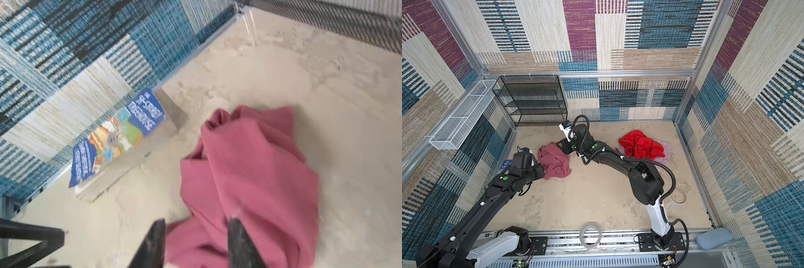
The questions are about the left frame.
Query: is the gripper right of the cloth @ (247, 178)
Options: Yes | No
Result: No
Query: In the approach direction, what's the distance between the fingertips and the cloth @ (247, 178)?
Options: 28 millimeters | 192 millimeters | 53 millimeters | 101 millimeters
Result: 101 millimeters
